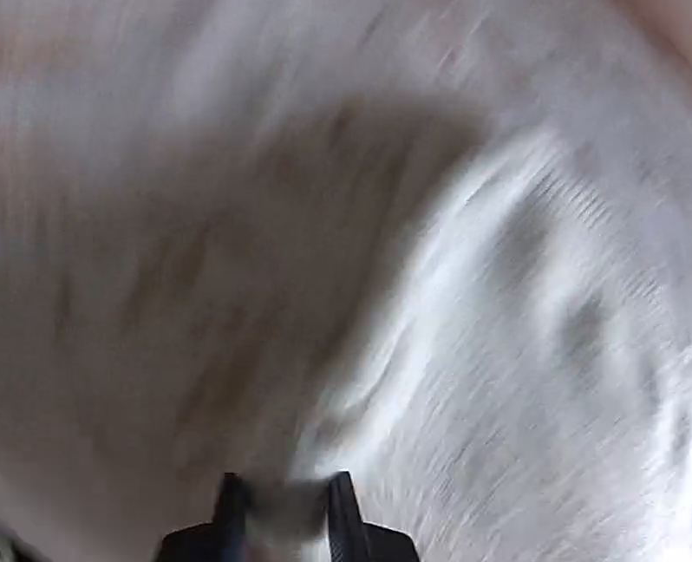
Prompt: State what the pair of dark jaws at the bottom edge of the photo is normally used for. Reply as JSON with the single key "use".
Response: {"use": "gripping and holding objects"}

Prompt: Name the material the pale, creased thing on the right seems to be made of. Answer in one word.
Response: Fabric

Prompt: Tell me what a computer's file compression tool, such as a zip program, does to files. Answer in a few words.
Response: Makes them take up less space

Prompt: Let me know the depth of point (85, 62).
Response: Approx. 18.7 cm.

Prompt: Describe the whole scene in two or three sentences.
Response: A blurry close-up shows pale, whitish cloth with folds and creases, brighter on the right. A shadowed, brownish-grey area with darker smudges fills much of the left and centre. Two dark gripper fingers point up into view from the bottom edge.

